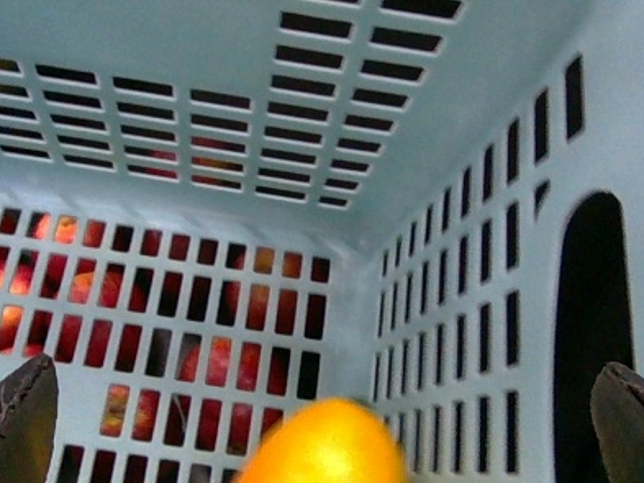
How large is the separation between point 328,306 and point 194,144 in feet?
0.336

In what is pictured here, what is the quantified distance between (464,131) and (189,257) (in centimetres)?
14.7

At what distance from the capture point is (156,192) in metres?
0.314

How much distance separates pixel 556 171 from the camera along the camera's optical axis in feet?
0.615

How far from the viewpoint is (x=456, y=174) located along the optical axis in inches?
9.88

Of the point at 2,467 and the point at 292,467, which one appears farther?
the point at 292,467

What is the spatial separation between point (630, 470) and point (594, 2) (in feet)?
0.428

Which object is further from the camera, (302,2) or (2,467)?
(302,2)

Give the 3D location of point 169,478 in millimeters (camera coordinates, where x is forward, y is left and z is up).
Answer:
(289, 69, -107)

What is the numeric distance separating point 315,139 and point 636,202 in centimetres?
14.6

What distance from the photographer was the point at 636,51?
6.29 inches

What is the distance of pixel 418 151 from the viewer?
26.3 cm

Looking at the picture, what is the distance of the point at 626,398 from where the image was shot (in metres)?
0.097

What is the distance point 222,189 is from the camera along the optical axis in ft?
1.015

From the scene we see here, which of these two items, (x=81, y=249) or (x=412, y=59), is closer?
(x=412, y=59)

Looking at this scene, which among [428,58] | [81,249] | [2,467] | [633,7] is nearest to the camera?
[2,467]

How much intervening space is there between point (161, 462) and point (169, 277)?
86 mm

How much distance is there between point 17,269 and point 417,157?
0.195 meters

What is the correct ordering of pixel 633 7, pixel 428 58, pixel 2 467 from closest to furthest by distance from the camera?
pixel 2 467 → pixel 633 7 → pixel 428 58

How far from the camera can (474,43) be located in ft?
0.699

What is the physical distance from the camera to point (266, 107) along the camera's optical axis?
252 mm

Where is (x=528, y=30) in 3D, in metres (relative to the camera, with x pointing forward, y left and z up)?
(0.199, -0.061, 0.063)

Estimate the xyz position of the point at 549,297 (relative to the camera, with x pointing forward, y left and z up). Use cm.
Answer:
(18.5, -6.3, -1.5)
